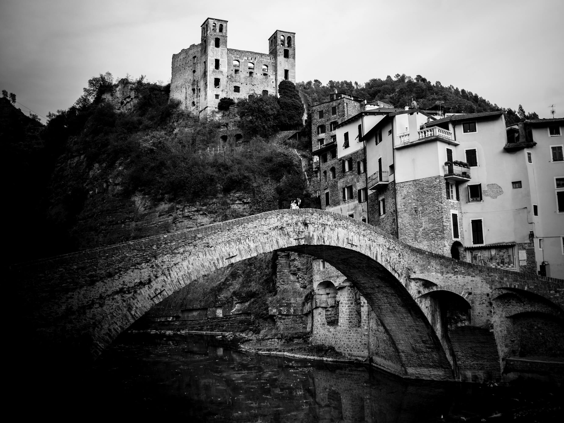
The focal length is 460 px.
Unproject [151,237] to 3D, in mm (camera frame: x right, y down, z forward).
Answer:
(-3770, 755, 13353)

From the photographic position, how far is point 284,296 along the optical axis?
114ft

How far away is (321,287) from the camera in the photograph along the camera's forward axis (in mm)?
31183

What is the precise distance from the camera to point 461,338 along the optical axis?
68.7 feet

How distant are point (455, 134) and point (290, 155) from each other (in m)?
22.3

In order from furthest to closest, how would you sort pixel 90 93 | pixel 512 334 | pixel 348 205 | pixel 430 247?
pixel 90 93
pixel 348 205
pixel 430 247
pixel 512 334

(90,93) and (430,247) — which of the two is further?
(90,93)

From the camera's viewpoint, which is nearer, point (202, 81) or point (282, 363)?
point (282, 363)

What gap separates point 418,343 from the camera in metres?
21.9

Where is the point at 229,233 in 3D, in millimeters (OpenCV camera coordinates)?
(-1669, 703, 14768)

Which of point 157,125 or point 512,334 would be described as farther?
point 157,125

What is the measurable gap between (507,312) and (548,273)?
8129 mm

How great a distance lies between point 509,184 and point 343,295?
12445mm

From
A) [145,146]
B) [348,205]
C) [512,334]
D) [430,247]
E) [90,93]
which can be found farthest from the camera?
[90,93]

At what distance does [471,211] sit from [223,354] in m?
19.1

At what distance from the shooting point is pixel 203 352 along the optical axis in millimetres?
32744

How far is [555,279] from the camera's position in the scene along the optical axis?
65.6 ft

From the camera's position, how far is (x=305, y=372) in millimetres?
25316

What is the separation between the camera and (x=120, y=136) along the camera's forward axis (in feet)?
198

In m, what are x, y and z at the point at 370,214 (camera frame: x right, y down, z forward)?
(6.28, 0.22, 32.42)

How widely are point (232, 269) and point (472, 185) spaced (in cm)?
2367

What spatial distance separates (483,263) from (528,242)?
2.81m

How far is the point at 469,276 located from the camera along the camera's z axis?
20.5 metres
